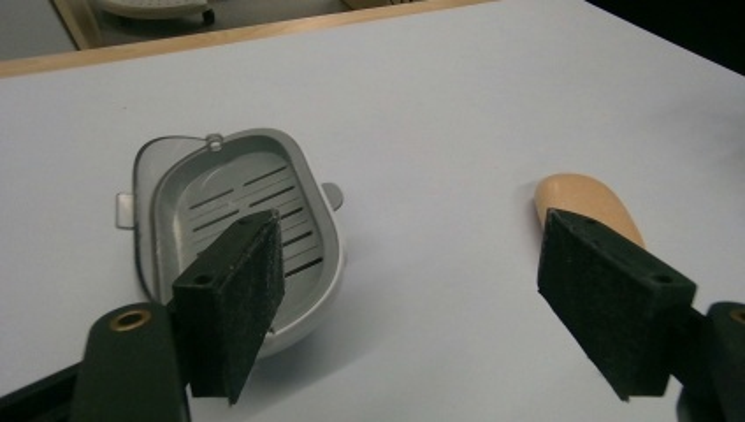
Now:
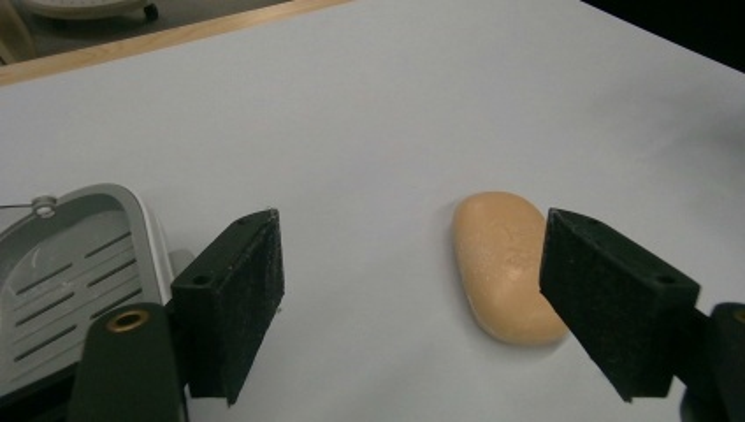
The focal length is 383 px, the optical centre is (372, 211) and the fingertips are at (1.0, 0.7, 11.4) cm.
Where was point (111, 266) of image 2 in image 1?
[269, 192]
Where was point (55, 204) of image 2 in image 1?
[222, 141]
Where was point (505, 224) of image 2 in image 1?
[585, 201]
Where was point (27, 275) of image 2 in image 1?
[197, 195]
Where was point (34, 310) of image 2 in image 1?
[206, 221]
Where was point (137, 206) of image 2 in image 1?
[296, 146]
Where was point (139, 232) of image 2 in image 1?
[300, 164]
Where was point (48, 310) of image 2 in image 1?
[218, 221]
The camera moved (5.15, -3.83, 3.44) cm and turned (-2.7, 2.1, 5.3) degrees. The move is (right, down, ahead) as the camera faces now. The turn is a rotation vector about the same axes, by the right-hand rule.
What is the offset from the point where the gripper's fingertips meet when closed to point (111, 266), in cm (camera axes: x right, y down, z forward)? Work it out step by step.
Match in image 1: (269, 192)
Lens distortion: small
With the camera's turn undone = (269, 192) rotated by (2.7, -2.1, -5.3) degrees = (251, 184)
Shift in x = 251 − 111 = 140 px
Pixels from centre = 251 − 372 = -121 px
Depth = (focal length × move right − pixels from centre × move ahead) / shift = (383 × 5.15 − (-121) × 3.44) / 140 = (1972.45 − (-416.24)) / 140 = 2388.69 / 140 = 17.1 cm
Right of the camera ≈ -11.8 cm
Down from the camera ≈ 2.5 cm
Offset = (right, down, depth) − fingertips = (-11.8, 2.5, 17.1) − (1.0, 0.7, 11.4) = (-12.8, 1.8, 5.7) cm
Between the fingers? no
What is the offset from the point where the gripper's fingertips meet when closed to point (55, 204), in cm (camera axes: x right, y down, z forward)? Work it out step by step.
Match in image 1: (222, 141)
Lens distortion: small
With the camera's turn undone = (222, 141) rotated by (2.7, -2.1, -5.3) degrees = (197, 136)
Shift in x = 197 − 55 = 142 px
Pixels from centre = 197 − 372 = -175 px
Depth = (focal length × move right − pixels from centre × move ahead) / shift = (383 × 5.15 − (-175) × 3.44) / 142 = (1972.45 − (-602)) / 142 = 2574.45 / 142 = 18.1 cm
Right of the camera ≈ -15.2 cm
Down from the camera ≈ -0.3 cm
Offset = (right, down, depth) − fingertips = (-15.2, -0.3, 18.1) − (1.0, 0.7, 11.4) = (-16.2, -1.0, 6.7) cm
Between the fingers? no
